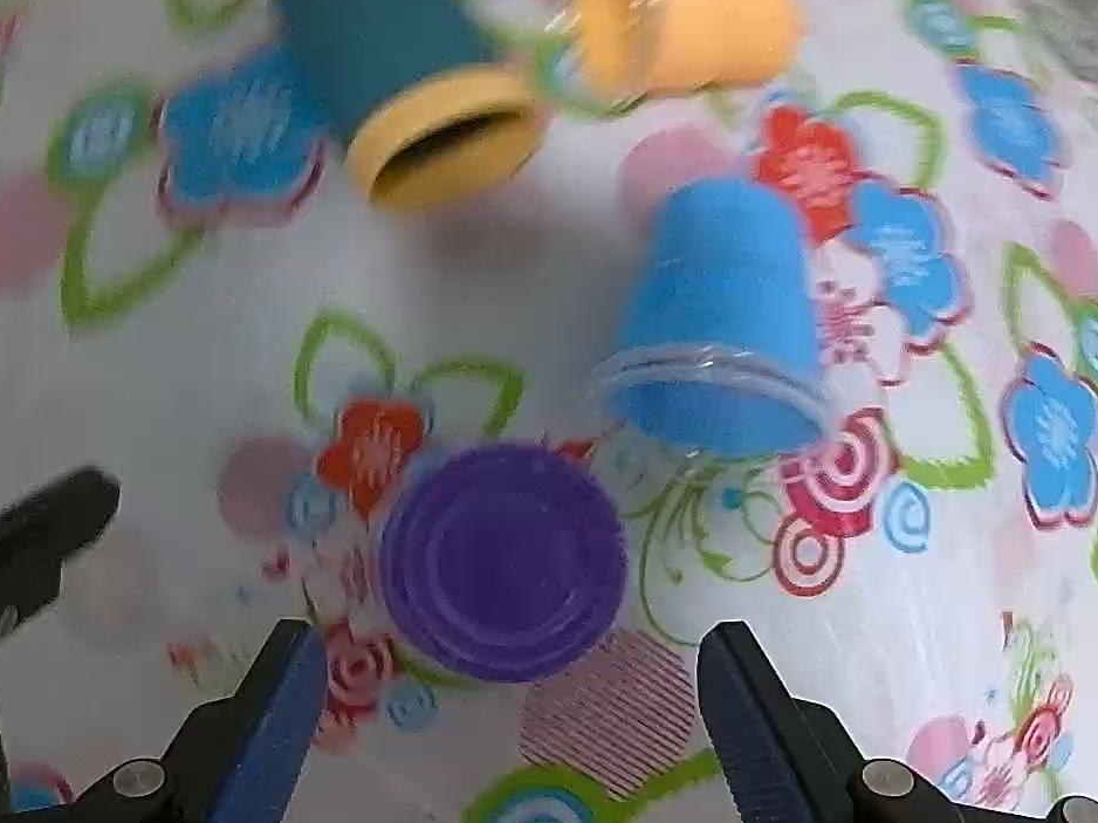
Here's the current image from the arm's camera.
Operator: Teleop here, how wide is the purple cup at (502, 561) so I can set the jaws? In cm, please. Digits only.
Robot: 5.5
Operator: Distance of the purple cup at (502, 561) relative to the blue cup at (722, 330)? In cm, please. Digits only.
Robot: 8.3
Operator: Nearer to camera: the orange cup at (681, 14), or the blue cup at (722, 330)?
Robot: blue cup
